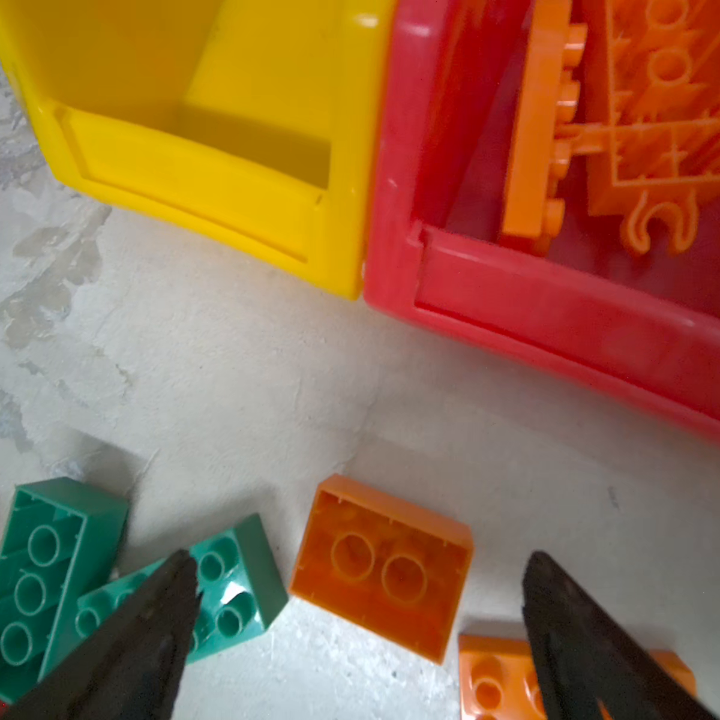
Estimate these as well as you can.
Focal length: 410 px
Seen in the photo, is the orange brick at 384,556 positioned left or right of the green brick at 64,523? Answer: right
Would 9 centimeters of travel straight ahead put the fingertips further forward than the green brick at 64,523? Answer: yes
